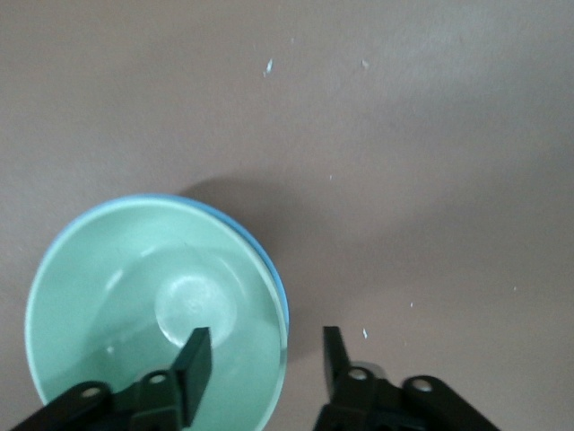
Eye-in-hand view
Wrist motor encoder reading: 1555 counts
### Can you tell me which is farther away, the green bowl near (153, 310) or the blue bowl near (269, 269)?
The green bowl

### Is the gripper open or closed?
The gripper is open.

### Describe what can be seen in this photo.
A pale green bowl sits nested in a blue one, whose rim shows along the edge. They rest on a brownish-grey surface with a few small white flecks. Two black gripper fingers with screws reach in from the bottom of the picture.

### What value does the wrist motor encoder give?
1555 counts

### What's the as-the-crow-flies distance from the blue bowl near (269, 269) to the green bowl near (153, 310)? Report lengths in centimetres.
~9.3cm

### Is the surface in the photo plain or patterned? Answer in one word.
Plain

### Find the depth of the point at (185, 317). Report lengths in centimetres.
~22.2cm

